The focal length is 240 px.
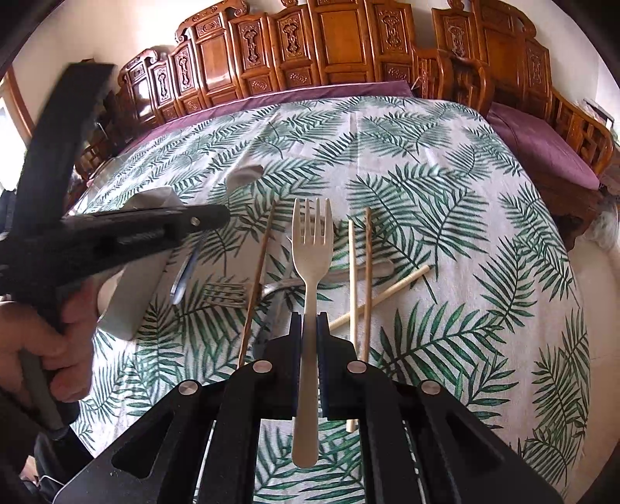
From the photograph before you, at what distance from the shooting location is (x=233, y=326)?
0.205 m

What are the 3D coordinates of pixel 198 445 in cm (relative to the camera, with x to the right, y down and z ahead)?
(-3.3, 5.5, 5.0)

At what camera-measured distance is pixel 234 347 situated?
0.193 metres

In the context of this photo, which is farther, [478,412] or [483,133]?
[483,133]

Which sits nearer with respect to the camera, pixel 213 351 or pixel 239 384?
pixel 239 384

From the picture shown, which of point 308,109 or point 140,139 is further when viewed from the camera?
point 140,139

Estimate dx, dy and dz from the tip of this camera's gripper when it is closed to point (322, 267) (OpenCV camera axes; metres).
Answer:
(0.007, -0.033, 0.011)

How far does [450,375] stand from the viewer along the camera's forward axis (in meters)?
0.147

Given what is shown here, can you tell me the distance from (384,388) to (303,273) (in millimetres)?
83

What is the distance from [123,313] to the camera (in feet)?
0.651

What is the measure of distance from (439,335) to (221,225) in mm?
195

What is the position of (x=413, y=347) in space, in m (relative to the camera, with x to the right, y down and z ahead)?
(0.082, 0.067, 0.167)

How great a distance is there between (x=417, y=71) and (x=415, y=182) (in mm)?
886

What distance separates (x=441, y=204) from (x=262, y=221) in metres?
0.212

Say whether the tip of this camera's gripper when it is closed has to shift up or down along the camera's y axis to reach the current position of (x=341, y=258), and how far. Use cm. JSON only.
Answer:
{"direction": "up", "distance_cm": 4.0}

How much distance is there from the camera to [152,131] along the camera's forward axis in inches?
47.75

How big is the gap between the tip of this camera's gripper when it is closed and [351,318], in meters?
0.067

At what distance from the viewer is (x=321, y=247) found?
14.9 cm

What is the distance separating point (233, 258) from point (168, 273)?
0.094 meters

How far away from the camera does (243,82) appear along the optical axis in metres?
0.992

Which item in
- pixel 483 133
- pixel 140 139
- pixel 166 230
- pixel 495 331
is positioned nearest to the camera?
pixel 166 230

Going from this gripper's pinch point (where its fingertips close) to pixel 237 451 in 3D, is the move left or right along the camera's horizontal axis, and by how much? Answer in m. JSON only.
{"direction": "left", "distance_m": 0.019}

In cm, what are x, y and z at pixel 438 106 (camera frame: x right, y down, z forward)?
(30.0, -36.2, 40.6)

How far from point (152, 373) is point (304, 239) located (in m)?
0.208

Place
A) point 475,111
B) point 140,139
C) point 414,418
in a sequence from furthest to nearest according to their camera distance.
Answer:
point 140,139 > point 475,111 > point 414,418

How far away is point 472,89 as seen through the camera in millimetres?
461

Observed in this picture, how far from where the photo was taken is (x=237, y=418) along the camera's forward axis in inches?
2.14
